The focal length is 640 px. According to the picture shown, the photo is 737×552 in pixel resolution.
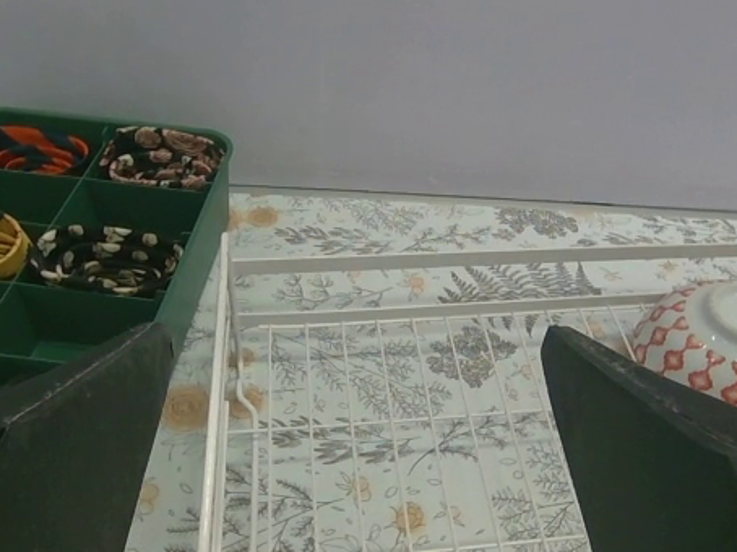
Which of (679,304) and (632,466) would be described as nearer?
(632,466)

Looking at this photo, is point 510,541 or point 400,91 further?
point 400,91

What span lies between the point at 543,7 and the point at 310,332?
0.333 metres

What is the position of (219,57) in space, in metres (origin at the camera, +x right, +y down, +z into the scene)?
(-0.132, -0.194, 0.560)

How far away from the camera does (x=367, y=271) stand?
562 millimetres

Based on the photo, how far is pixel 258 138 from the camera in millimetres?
621

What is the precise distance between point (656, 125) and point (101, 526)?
62.9 centimetres

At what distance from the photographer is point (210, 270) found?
549mm

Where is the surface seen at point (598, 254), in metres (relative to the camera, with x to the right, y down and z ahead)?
(0.162, -0.016, 0.450)

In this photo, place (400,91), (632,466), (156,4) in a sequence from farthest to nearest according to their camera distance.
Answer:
(400,91)
(156,4)
(632,466)

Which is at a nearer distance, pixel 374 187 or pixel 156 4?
pixel 156 4

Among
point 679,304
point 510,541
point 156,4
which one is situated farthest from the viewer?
point 156,4

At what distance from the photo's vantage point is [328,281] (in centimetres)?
55.1

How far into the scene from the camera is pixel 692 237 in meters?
0.627

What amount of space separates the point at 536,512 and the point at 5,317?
0.381 metres

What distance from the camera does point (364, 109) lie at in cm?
59.9

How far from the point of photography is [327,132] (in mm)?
616

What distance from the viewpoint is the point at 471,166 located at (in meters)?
0.647

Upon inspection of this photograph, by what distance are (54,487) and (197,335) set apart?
41.5 cm

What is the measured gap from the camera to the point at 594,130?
0.618 m

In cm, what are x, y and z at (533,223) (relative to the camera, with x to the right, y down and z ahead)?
(16.1, -5.2, 62.5)

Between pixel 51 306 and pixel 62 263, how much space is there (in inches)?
1.29

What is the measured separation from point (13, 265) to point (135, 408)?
14.96 inches
